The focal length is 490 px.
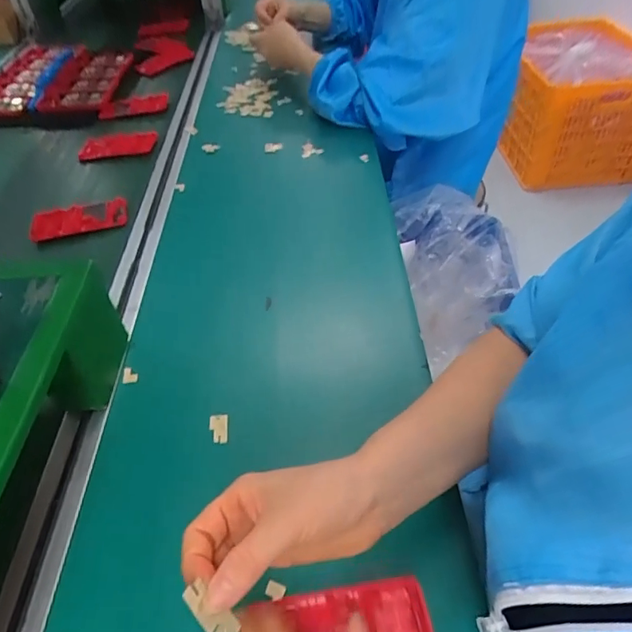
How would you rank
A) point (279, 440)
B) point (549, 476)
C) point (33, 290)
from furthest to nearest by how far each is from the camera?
point (279, 440)
point (33, 290)
point (549, 476)

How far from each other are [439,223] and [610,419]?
666mm

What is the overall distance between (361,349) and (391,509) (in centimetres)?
101.6

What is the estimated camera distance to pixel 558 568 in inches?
8.52

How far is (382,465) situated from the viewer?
297 millimetres

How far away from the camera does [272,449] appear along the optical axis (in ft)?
3.875

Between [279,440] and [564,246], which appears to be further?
[564,246]

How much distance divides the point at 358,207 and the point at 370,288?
0.292 meters

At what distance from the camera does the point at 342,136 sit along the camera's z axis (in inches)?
31.42

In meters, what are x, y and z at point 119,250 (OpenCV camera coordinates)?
(-0.268, -0.090, 0.672)

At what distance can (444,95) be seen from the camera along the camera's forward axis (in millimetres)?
785

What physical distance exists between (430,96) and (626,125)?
4.150 feet

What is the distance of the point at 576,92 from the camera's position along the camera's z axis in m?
1.588

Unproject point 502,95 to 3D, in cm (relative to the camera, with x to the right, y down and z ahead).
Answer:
(33.1, -39.1, 87.5)

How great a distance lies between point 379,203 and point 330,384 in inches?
20.57

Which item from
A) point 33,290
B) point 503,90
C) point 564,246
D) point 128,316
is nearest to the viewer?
point 33,290

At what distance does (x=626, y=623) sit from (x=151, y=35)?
141.5cm

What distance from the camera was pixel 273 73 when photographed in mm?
967

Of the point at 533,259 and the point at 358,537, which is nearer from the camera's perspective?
the point at 358,537

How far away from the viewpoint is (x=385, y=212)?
100.9 centimetres

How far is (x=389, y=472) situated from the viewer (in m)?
0.296

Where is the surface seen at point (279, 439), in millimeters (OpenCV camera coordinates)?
(-88, 298, 1192)

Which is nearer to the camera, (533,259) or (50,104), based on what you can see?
(50,104)
